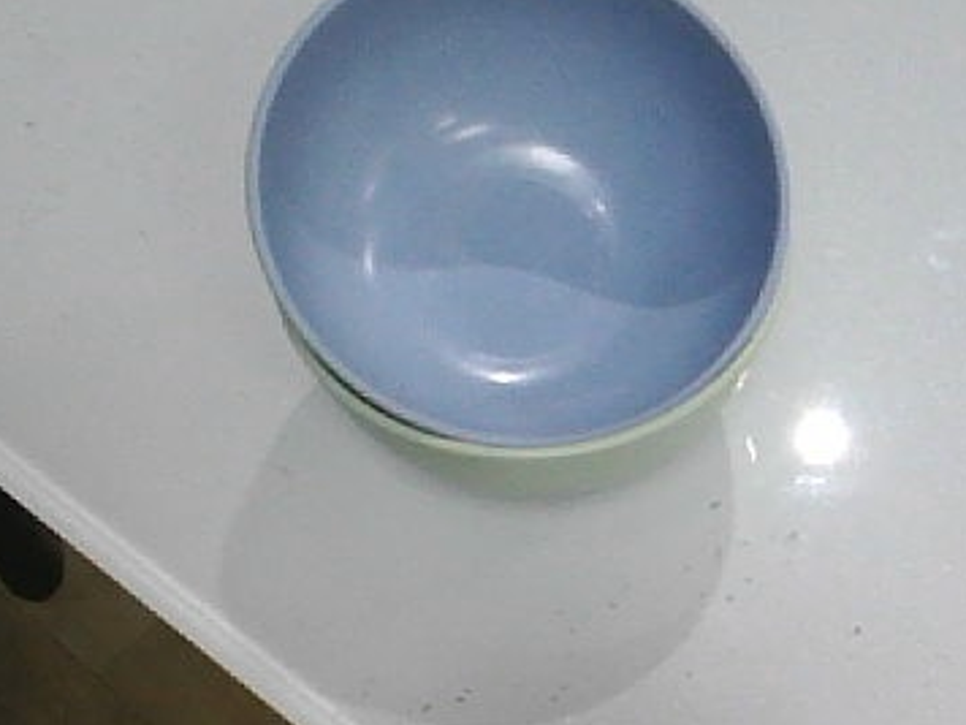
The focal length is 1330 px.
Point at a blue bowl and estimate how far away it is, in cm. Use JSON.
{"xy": [516, 169], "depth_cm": 39.0}
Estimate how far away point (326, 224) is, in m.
0.358
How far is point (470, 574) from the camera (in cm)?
36.5
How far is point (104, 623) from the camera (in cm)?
125.4
